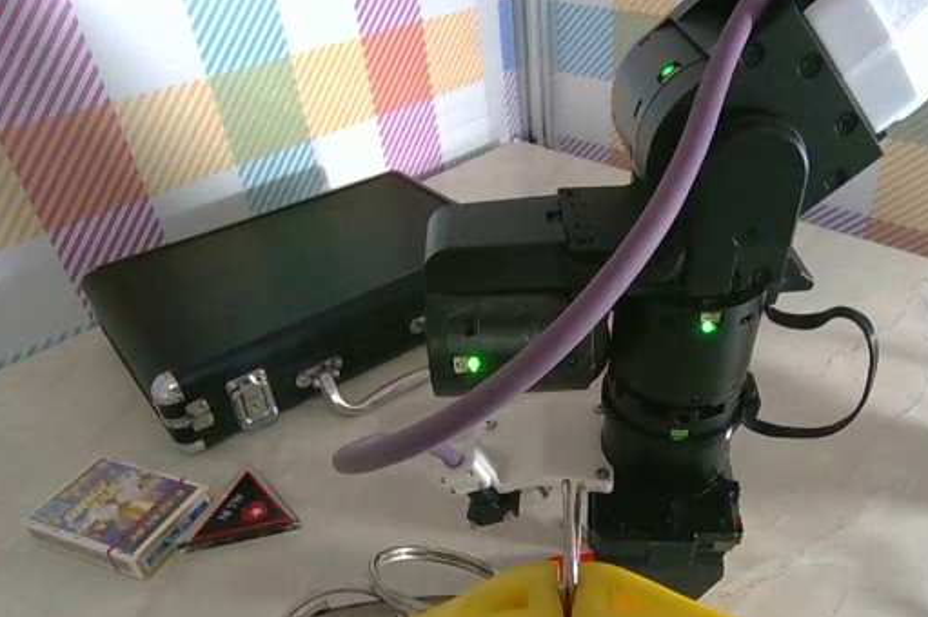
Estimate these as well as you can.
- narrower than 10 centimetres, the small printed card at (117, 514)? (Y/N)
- Y.
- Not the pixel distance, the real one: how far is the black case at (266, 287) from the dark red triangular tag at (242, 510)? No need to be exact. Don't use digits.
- Eighteen centimetres.
